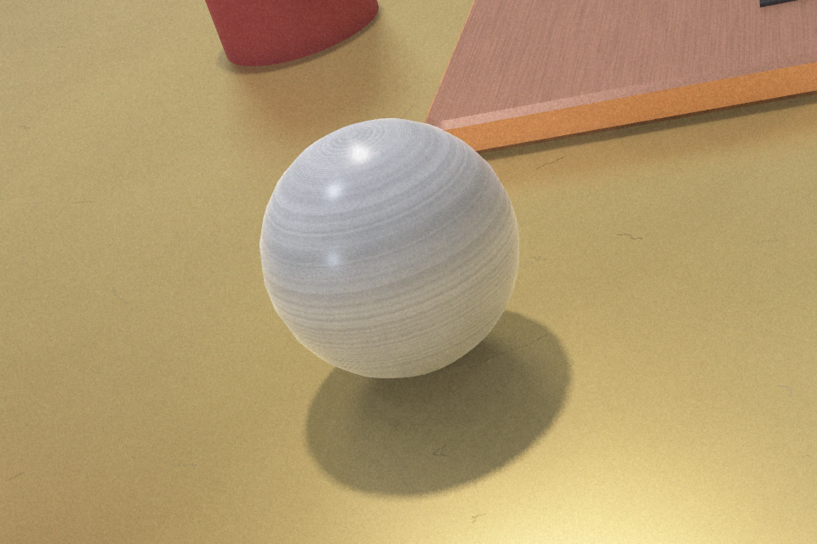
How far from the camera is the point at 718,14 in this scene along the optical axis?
16.99 inches

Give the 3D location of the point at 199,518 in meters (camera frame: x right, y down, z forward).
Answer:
(-0.044, 0.051, 0.317)

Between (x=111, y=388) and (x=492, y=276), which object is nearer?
(x=492, y=276)

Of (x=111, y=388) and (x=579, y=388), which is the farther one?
(x=111, y=388)

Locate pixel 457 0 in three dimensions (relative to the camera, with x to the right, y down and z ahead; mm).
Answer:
(17, -97, 542)

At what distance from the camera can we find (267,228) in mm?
321

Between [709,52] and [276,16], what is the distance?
177 millimetres

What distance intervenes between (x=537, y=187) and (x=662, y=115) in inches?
1.60

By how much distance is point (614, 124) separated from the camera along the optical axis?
41.3 centimetres

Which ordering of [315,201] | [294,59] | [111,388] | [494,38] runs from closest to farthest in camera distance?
1. [315,201]
2. [111,388]
3. [494,38]
4. [294,59]

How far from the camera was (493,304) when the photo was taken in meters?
0.319

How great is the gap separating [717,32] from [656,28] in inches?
0.84

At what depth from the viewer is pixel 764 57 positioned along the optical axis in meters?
0.399

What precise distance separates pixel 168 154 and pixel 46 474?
0.560 ft

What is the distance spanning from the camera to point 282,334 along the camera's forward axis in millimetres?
373

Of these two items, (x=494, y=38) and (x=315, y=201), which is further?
(x=494, y=38)

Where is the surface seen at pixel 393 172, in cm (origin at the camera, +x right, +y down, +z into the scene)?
(-0.3, -2.0, 30.8)

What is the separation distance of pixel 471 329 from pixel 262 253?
0.047 m

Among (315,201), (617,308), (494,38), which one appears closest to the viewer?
(315,201)

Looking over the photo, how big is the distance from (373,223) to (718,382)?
0.076m

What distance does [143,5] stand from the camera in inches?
25.73

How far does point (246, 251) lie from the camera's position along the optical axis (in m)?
0.418

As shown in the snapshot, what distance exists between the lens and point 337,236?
1.004 ft
